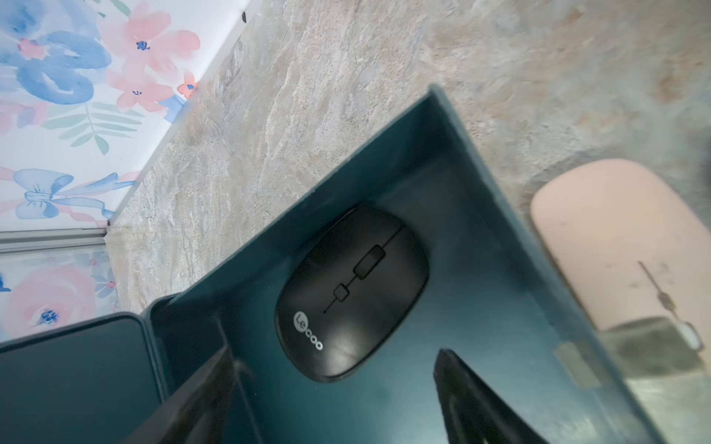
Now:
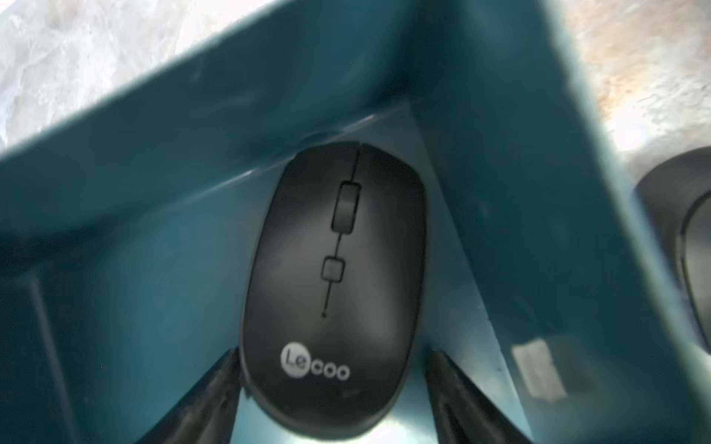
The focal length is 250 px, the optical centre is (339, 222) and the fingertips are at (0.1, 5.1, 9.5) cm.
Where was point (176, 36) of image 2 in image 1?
[264, 129]
